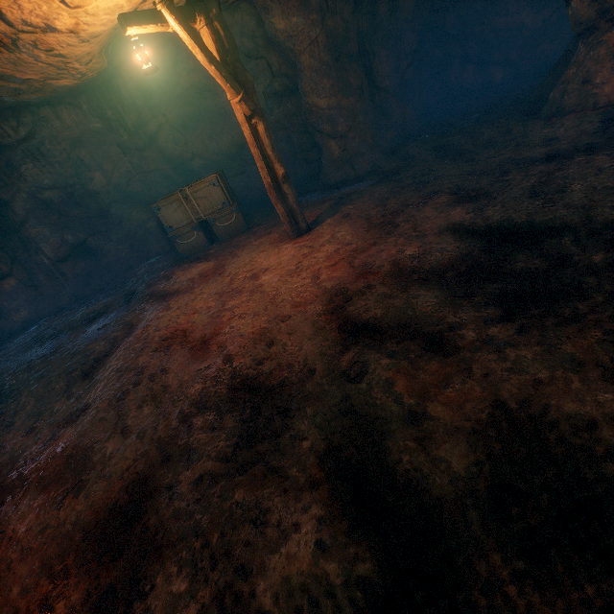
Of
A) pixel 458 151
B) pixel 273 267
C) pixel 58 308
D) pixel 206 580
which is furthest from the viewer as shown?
pixel 58 308

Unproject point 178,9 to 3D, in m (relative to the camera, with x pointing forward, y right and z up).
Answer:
(4.74, -1.98, 4.60)

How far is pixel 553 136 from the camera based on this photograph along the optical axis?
603 cm

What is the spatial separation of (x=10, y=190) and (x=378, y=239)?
11603 millimetres

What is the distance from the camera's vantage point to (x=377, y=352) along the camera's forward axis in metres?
3.13

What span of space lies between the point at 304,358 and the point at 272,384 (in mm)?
457

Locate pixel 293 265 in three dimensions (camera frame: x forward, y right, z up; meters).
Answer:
(5.73, -0.26, 0.78)

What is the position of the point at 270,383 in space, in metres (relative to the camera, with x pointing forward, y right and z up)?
(3.43, -0.41, -0.85)

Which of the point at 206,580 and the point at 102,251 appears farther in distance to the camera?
the point at 102,251

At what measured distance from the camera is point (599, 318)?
250cm

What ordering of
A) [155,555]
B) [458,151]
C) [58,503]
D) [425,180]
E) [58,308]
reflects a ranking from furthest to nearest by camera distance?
1. [58,308]
2. [458,151]
3. [425,180]
4. [58,503]
5. [155,555]

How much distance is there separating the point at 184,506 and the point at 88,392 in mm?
3211

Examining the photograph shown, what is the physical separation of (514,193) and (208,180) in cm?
728

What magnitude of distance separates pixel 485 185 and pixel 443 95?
12421mm

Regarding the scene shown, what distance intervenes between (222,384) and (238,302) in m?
1.97

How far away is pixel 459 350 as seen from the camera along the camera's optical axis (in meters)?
2.72

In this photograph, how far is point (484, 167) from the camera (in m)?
6.25

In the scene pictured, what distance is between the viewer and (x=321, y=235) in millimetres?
6488

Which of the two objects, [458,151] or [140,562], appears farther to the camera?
[458,151]

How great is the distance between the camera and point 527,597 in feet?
4.86

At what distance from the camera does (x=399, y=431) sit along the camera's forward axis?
2359 mm

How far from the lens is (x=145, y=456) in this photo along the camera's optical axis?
313 cm

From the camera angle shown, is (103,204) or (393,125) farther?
(103,204)
